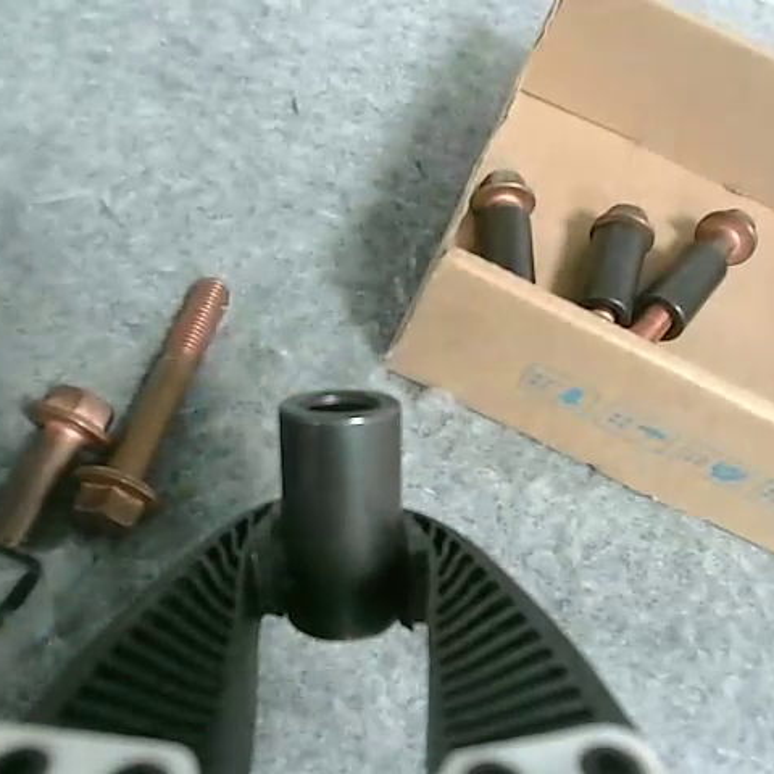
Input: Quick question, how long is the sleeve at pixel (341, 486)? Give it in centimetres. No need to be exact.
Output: It measures roughly 4 centimetres.
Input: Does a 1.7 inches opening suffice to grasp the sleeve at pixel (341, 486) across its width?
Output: Yes.
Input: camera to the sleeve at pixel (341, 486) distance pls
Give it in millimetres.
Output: The camera is 110 millimetres from the sleeve at pixel (341, 486).
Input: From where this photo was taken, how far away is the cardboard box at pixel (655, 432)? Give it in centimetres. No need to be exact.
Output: About 18 centimetres.
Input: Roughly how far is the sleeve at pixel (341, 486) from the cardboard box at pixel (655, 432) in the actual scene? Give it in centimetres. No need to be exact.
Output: Around 10 centimetres, point to point.
